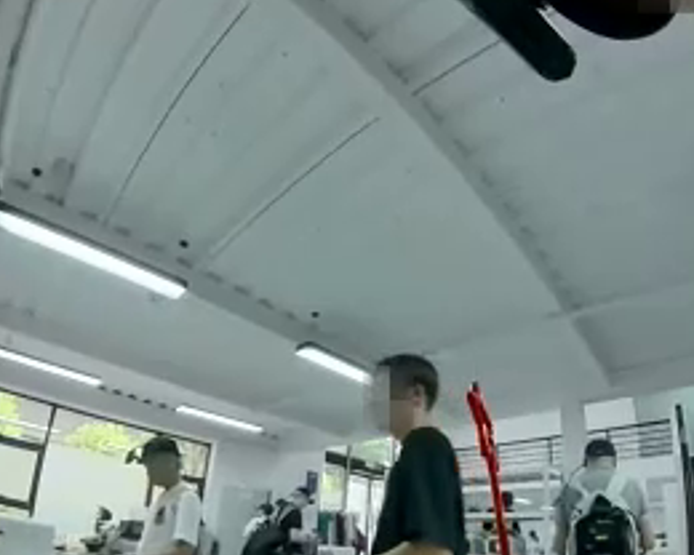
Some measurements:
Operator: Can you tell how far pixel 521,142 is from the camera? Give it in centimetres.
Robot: 201.8 centimetres from the camera.
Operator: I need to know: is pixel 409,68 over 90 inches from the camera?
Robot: No.
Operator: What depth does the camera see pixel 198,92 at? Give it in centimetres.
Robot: Roughly 199.5 centimetres from the viewpoint.
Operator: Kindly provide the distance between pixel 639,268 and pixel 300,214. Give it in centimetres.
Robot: About 234.5 centimetres.
